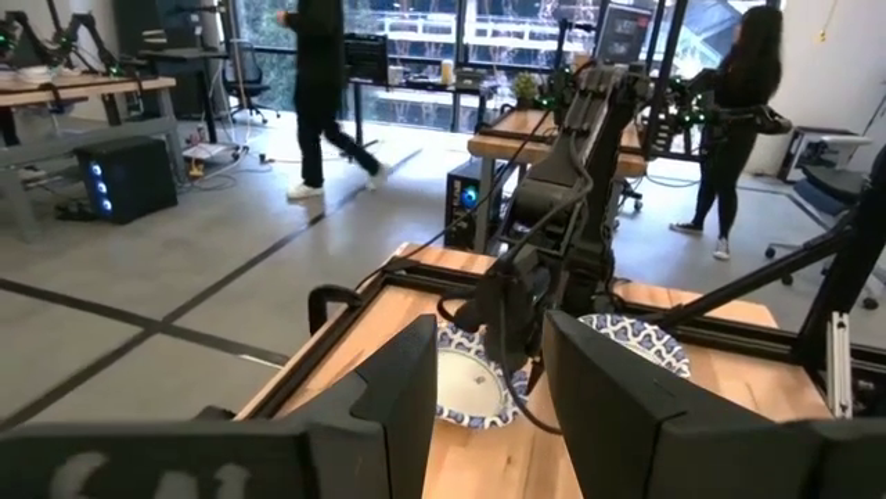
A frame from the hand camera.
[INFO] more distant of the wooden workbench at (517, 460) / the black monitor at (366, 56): the black monitor
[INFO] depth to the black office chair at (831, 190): 2494 mm
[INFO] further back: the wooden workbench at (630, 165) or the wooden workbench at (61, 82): the wooden workbench at (61, 82)
